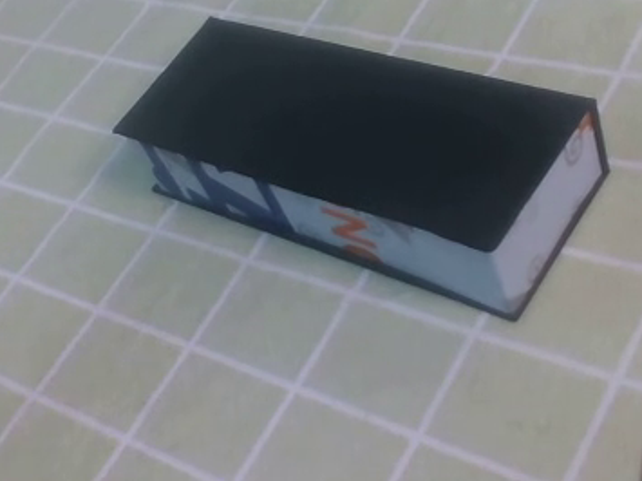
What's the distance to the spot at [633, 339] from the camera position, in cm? The camera is 35.5 cm from the spot at [633, 339].
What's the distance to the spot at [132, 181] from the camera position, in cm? The camera is 49.5 cm from the spot at [132, 181].
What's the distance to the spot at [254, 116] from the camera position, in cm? The camera is 42.6 cm from the spot at [254, 116].
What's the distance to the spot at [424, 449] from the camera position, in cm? The camera is 35.7 cm from the spot at [424, 449].
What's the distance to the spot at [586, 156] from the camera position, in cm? The camera is 38.2 cm from the spot at [586, 156].
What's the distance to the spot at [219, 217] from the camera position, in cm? The camera is 45.8 cm from the spot at [219, 217].
